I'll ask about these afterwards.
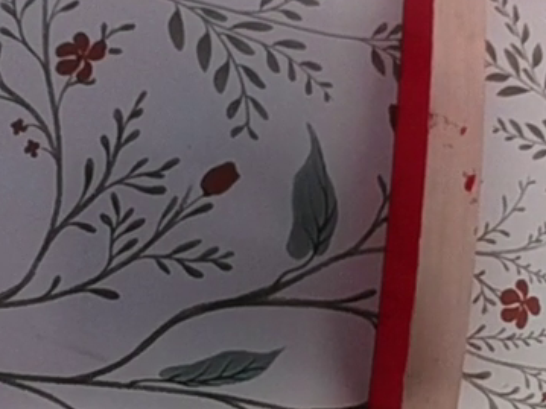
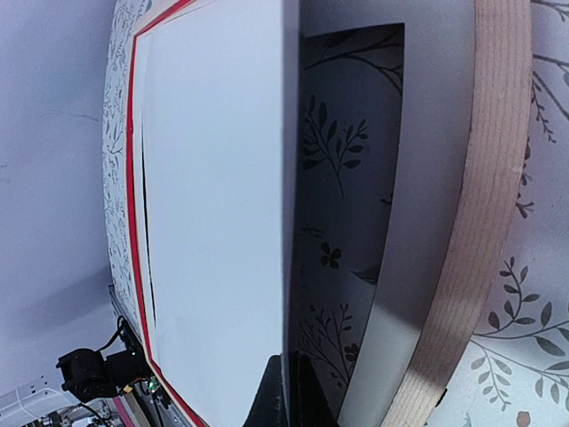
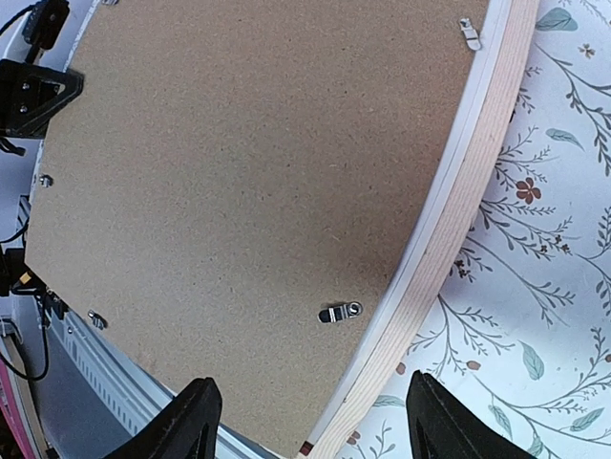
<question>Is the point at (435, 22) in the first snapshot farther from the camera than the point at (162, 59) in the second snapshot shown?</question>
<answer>no</answer>
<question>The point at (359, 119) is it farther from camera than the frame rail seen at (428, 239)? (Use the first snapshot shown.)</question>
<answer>yes</answer>
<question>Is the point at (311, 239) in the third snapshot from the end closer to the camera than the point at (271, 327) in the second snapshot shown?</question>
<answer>yes</answer>
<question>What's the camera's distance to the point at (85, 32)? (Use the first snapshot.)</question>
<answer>12.2 centimeters</answer>
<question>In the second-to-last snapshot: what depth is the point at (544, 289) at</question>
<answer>7.0 centimeters</answer>
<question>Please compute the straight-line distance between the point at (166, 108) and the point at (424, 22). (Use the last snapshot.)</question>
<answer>16.7 centimeters</answer>
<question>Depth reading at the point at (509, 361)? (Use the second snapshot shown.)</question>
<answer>7.9 centimeters</answer>
